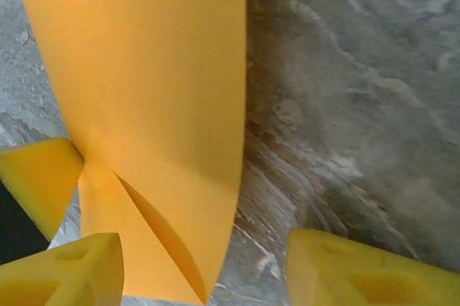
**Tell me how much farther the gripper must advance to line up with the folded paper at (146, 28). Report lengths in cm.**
About 3.1 centimetres

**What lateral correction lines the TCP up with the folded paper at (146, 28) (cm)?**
Left: 1.4 centimetres

